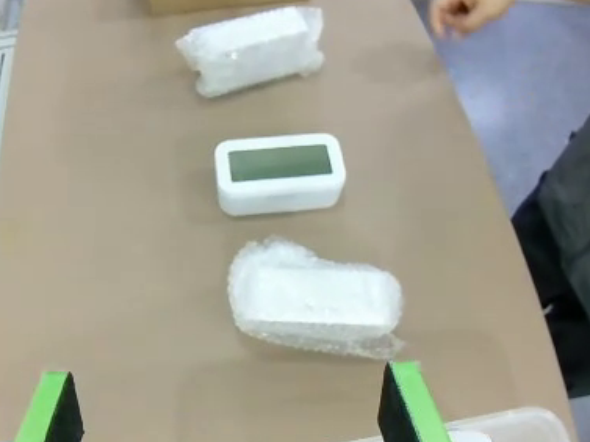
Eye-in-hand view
Would you say the bubble-wrapped clock at 251,49 is wider than 14 centimetres?
=> no
Guess how far the bubble-wrapped clock at 251,49 is from the lens. (in centimeters)
=> about 65.3 centimetres
How long is the bubble-wrapped clock at 251,49 in reality (centimeters)?
=> about 16.2 centimetres
How much is the distance from the bare white clock at 279,173 to the bubble-wrapped clock at 251,49 (centimeters)?
=> about 16.4 centimetres
